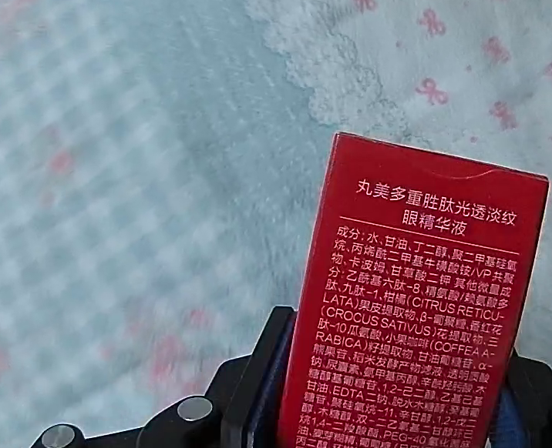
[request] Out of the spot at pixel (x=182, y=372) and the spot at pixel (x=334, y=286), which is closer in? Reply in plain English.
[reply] The spot at pixel (x=334, y=286) is closest.
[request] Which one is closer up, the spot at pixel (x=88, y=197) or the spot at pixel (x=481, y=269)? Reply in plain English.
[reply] The spot at pixel (x=481, y=269) is in front.
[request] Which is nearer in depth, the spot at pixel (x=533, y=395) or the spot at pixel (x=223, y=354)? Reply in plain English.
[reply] The spot at pixel (x=533, y=395) is in front.
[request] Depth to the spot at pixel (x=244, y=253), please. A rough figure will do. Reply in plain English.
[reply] Close to 0.21 m.
